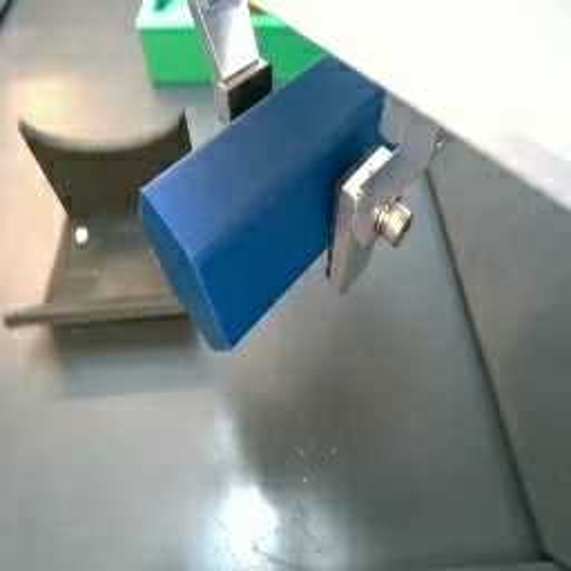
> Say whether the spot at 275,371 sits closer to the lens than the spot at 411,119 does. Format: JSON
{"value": false}
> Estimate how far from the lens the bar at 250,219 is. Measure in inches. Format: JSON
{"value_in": 3.8}
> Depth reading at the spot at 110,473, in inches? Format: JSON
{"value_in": 8.7}
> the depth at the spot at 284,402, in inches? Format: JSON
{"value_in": 9.4}
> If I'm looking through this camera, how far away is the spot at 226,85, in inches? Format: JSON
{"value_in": 5.1}
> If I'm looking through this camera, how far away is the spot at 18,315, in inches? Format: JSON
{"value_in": 8.9}
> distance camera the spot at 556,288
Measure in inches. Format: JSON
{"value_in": 8.5}
